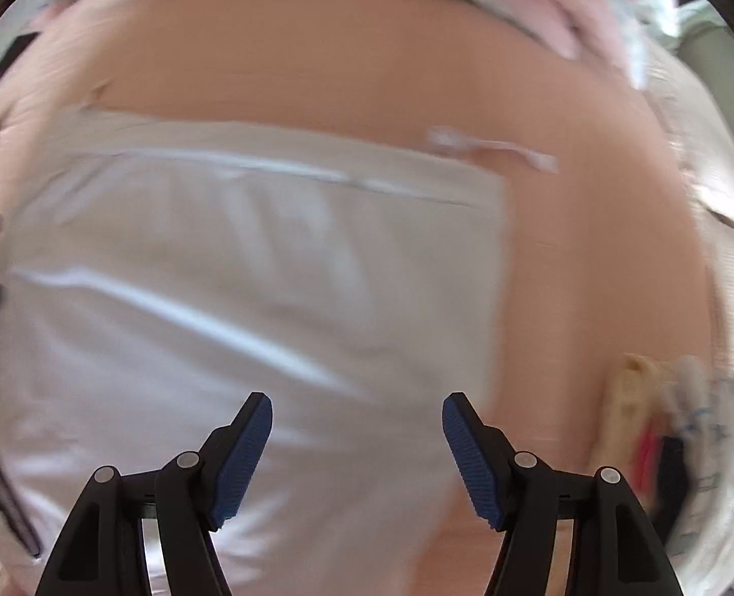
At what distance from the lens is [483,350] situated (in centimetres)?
15.5

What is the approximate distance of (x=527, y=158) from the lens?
181 millimetres

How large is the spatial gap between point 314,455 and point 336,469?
0.043ft

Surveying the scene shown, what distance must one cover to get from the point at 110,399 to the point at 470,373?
0.686 feet

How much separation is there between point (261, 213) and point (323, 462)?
135 millimetres

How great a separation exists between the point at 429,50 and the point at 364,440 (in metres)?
0.290

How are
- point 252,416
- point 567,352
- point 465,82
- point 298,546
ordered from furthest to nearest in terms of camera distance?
point 465,82 → point 567,352 → point 298,546 → point 252,416

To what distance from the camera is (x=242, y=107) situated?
0.573 feet

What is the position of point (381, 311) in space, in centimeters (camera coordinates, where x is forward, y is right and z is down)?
(15.4, 0.7, 0.7)

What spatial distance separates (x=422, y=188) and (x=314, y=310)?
91 mm

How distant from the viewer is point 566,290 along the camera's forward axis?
165mm

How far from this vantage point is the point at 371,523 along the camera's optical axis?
132 millimetres

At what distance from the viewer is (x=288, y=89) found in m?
0.179

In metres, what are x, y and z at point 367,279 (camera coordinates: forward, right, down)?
(0.156, 0.000, -0.009)

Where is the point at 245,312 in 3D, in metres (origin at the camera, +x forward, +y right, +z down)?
(0.147, -0.061, 0.007)

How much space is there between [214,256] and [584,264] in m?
0.226

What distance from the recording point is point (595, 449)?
0.147 m

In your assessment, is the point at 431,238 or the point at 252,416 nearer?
the point at 252,416

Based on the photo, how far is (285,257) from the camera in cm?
15.6

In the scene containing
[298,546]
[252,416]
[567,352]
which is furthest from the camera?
[567,352]

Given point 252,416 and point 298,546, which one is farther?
point 298,546

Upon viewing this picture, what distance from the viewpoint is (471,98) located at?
0.188m
